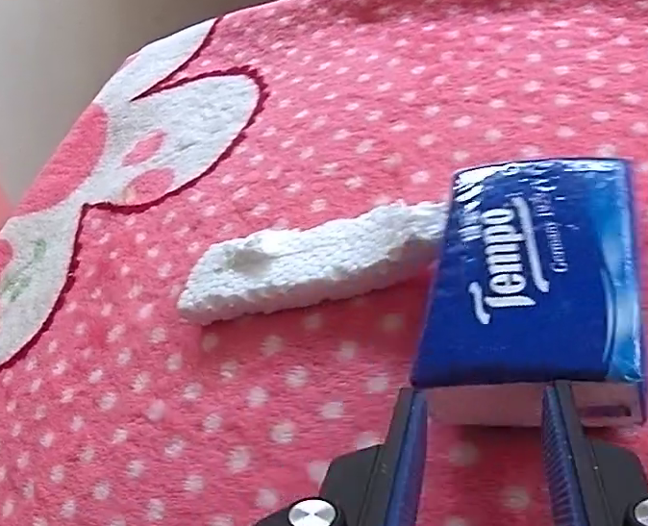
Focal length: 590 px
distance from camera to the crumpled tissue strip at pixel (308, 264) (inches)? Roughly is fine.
8
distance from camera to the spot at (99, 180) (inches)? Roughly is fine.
13
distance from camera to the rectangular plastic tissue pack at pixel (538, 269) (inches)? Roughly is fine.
5
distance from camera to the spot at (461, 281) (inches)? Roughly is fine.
6
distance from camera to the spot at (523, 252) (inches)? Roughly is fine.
6
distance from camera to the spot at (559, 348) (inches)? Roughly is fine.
5
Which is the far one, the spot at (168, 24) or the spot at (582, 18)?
spot at (168, 24)
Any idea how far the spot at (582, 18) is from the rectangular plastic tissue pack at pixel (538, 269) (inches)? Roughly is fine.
7
